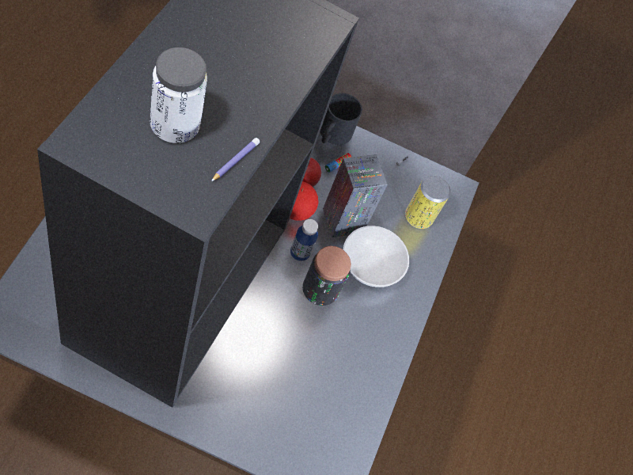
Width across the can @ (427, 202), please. 0.2 ft
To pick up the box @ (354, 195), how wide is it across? 0.3 ft
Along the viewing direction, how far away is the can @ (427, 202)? 6.1 ft
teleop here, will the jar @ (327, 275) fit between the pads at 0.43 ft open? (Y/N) Y
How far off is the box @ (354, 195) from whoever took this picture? 5.7 ft
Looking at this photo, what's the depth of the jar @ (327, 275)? 5.6 ft
